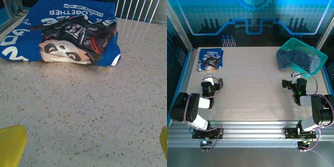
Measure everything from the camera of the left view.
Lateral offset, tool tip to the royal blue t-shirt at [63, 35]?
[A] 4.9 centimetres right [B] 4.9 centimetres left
B
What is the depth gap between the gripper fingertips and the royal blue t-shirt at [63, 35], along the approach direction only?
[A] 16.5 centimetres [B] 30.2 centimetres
A
